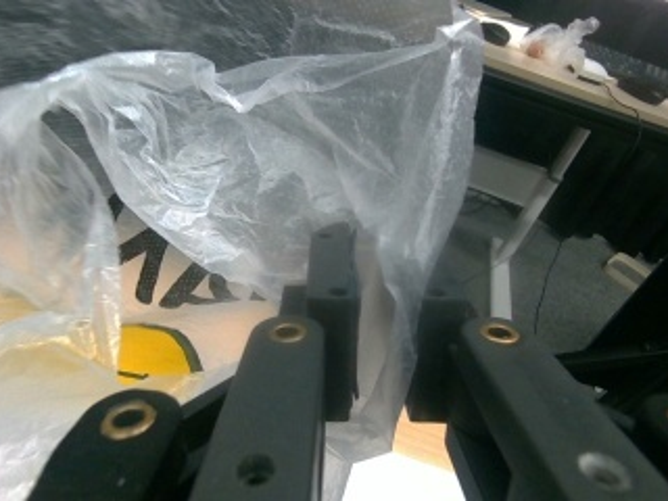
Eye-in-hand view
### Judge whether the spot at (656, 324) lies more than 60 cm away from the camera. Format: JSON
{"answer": true}

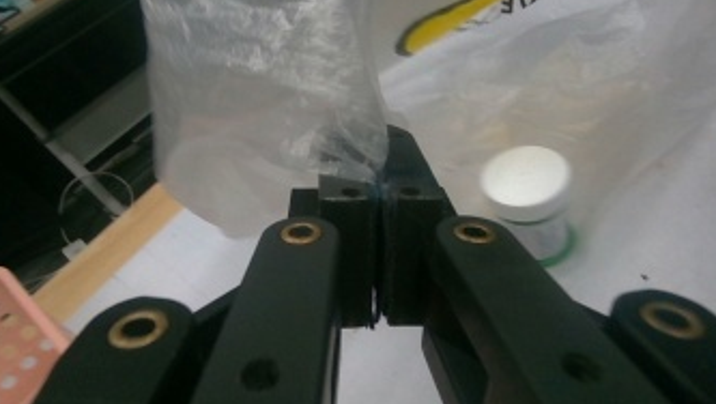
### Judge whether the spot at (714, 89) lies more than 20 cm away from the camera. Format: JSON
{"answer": true}

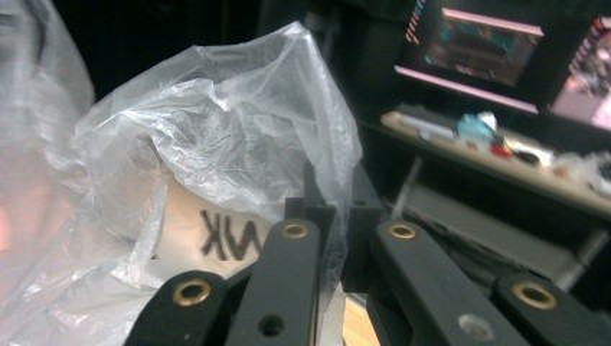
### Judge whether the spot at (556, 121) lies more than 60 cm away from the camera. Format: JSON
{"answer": true}

